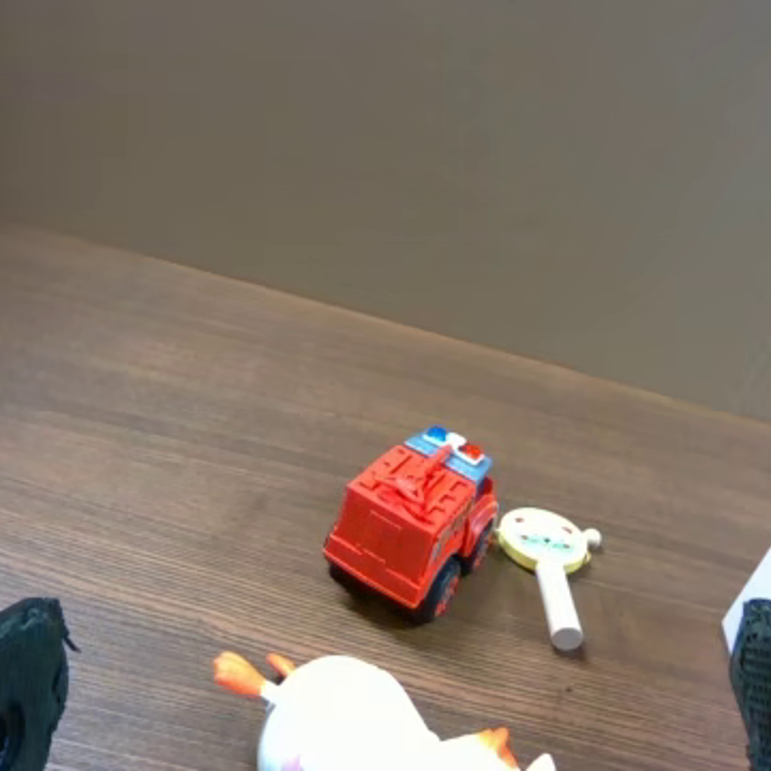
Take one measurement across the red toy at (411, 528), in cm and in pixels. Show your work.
Actual size: about 8.4 cm
Edge pixels: (379, 592), (459, 436)
Apparent size = sqrt((459 - 379)^2 + (592 - 436)^2) = 175 px
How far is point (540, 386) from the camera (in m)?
0.586
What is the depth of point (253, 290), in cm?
62.2
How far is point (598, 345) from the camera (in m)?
0.616
